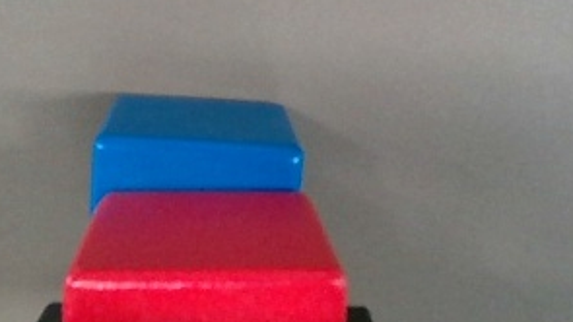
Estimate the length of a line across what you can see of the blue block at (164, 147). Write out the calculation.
Actual span ≈ 4.8 cm
Edge pixels: (93, 154), (294, 135)
Span in the image = sqrt((294 - 93)^2 + (154 - 135)^2) = 202 px
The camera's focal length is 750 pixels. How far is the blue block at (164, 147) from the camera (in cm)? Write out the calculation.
Depth = focal length * actual span / span in the image = 750 * 4.8 / 202 = 17.8 cm
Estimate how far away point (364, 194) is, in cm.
22.6
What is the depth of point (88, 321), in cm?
12.9
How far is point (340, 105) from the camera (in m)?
0.221
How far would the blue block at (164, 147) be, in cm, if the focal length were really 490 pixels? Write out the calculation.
Depth = focal length * actual span / span in the image = 490 * 4.8 / 202 = 11.6 cm
